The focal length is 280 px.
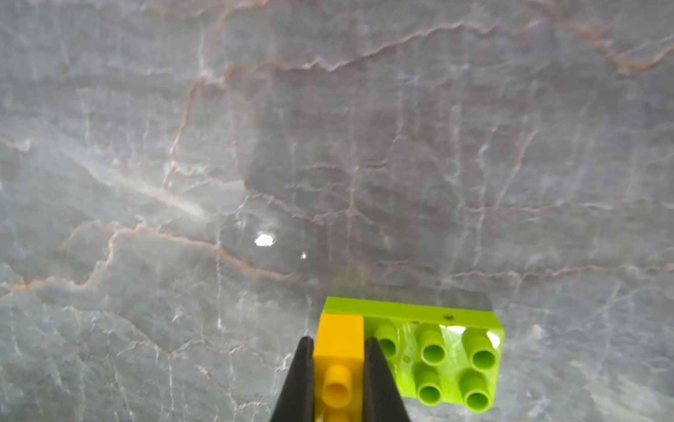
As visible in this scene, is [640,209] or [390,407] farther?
[640,209]

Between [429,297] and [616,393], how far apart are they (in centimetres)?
7.2

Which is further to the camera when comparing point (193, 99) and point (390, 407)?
point (193, 99)

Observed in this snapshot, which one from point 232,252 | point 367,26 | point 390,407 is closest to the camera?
point 390,407

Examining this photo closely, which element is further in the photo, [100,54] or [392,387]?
[100,54]

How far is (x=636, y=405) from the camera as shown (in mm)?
99

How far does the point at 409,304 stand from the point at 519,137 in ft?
0.206

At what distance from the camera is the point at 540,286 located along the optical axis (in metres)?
0.093

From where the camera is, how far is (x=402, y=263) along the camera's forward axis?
99 mm

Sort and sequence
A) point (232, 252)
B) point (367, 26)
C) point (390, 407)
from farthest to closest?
point (232, 252)
point (367, 26)
point (390, 407)

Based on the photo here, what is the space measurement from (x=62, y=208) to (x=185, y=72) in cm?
8.1

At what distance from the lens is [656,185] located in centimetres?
8.0

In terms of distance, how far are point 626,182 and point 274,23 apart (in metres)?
0.115

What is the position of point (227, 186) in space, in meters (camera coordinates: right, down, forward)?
(-0.041, -0.009, 0.101)

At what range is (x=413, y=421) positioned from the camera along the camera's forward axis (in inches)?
4.55

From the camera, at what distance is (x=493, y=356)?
9.0 cm

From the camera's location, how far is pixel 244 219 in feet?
0.339

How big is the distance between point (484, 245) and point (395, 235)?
2.9 cm

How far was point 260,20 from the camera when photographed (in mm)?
84

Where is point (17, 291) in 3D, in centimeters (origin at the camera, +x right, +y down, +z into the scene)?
(-15.4, 3.6, 13.3)

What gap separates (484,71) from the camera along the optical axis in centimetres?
7.9

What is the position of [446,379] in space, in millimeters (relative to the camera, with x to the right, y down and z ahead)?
(37, 54, 96)

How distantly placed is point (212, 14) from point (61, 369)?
178 mm
